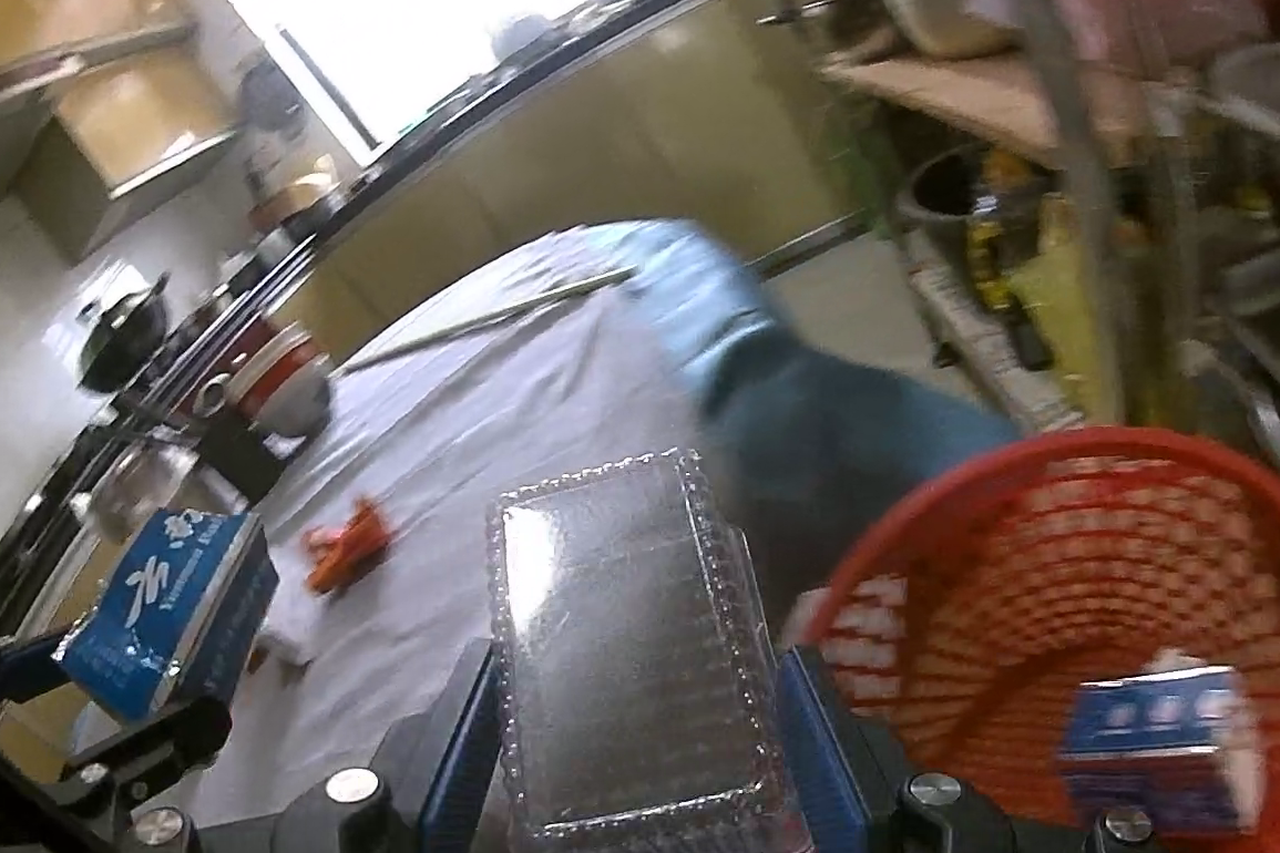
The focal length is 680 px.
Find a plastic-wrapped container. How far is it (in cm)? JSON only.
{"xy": [638, 748], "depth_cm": 9.9}
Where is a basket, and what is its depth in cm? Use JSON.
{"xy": [1033, 573], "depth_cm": 29.6}
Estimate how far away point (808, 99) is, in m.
1.394
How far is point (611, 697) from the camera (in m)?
0.105
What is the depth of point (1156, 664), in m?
0.250
